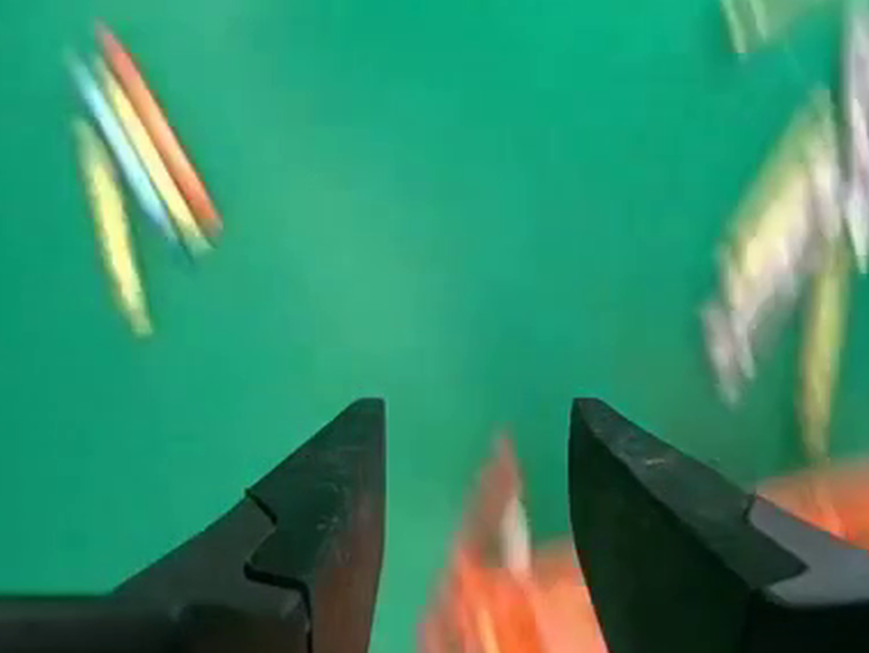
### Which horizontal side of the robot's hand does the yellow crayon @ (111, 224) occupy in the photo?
Left

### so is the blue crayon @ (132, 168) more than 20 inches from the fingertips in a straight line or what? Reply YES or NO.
NO

